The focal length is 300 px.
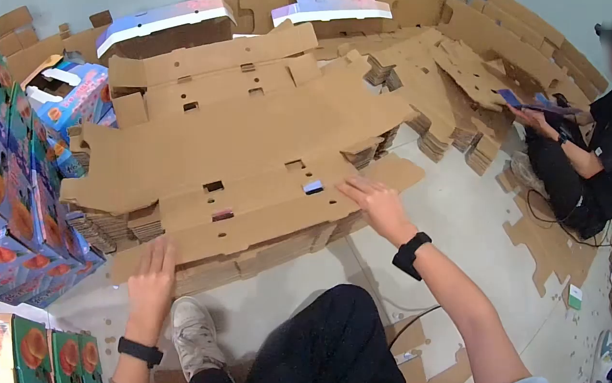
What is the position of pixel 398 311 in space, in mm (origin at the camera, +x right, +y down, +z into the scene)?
(227, 292, 650)

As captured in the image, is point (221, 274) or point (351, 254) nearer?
point (221, 274)

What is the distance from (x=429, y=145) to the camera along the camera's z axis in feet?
2.841

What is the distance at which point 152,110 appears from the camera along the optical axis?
65.1cm

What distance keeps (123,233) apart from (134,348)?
368 mm

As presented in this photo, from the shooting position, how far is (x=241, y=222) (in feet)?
1.600

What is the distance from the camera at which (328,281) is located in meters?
0.666

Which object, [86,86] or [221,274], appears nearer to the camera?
[221,274]

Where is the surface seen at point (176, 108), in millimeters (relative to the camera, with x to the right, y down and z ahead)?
(-322, -202, 664)

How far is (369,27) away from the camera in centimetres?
124.5

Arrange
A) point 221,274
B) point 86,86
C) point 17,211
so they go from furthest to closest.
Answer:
point 86,86 > point 221,274 > point 17,211

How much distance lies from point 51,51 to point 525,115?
1.727 metres

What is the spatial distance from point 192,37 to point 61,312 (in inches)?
41.22

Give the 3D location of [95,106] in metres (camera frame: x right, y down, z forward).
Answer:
(-0.583, -0.222, 0.642)

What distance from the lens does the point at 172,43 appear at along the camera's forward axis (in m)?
0.938

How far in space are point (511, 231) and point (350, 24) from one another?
1065 mm

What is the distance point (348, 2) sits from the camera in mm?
1035

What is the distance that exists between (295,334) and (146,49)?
106.0cm

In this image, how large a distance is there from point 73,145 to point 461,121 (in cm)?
119.9

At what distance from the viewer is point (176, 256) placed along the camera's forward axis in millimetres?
400

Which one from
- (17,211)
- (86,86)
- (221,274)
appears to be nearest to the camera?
(17,211)

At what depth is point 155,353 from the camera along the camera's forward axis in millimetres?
325
